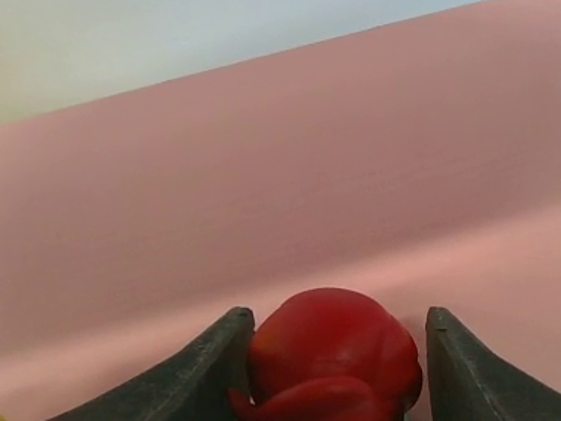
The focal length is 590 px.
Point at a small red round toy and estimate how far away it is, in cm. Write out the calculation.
Location: (334, 362)
Edges: (251, 345), (405, 411)
Span in pixels = √((405 - 251)² + (411 - 345)²) = 168 px
Real span ≈ 3.3 cm
Depth = focal length · real span / span in pixels = 590 · 3.3 / 168 = 11.6 cm
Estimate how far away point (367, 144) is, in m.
0.200
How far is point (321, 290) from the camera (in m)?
0.128
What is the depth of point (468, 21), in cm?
22.8
